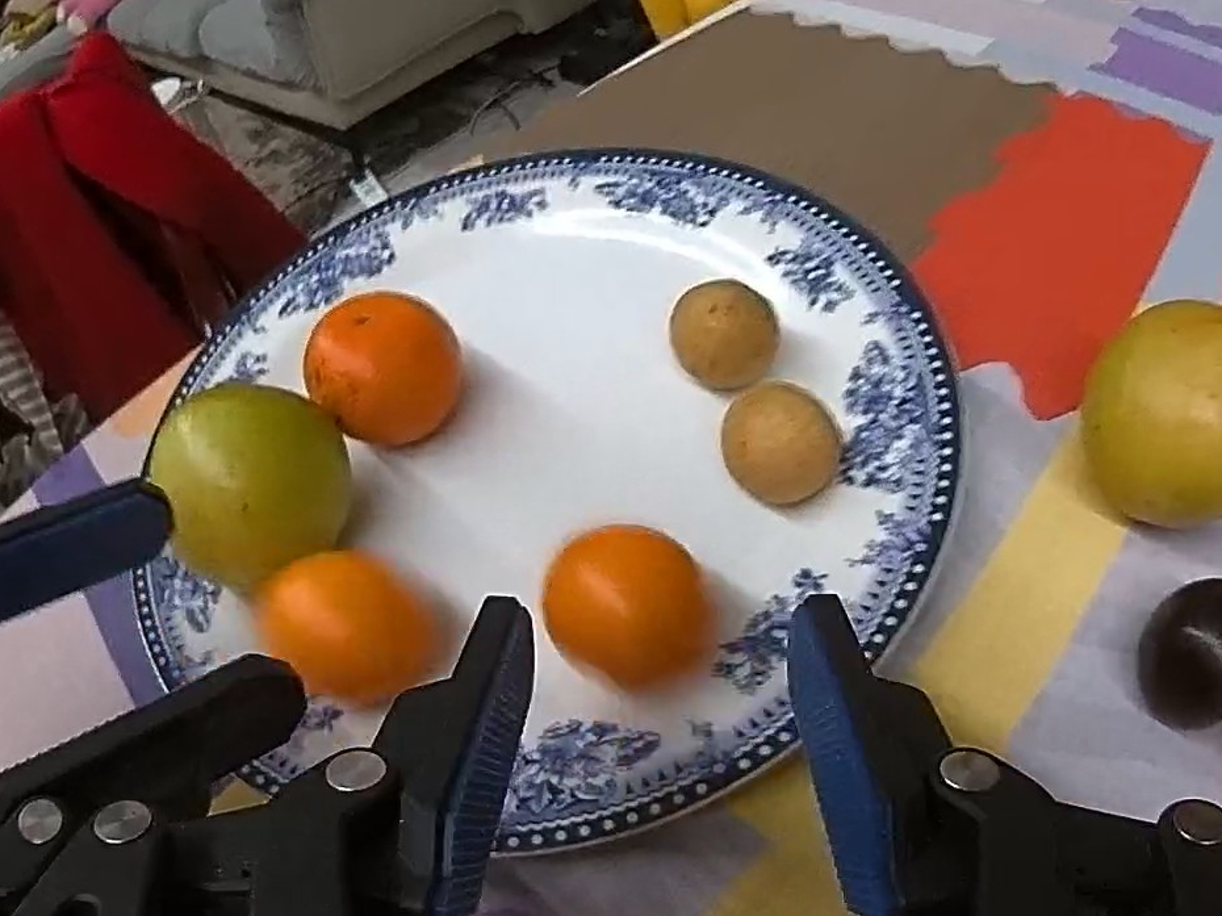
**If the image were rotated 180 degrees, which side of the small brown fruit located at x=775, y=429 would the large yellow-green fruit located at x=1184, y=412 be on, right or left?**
Left.

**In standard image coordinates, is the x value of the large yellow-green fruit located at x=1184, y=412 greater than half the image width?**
Yes.

